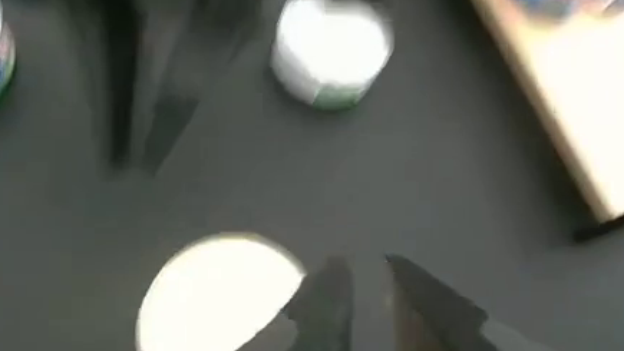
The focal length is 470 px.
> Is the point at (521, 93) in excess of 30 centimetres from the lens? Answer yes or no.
yes
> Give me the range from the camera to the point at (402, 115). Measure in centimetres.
about 37.8 centimetres
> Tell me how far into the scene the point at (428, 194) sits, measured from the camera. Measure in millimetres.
about 351 millimetres
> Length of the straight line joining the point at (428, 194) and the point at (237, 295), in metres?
about 0.163 metres
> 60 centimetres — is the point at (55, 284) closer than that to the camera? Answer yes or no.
yes
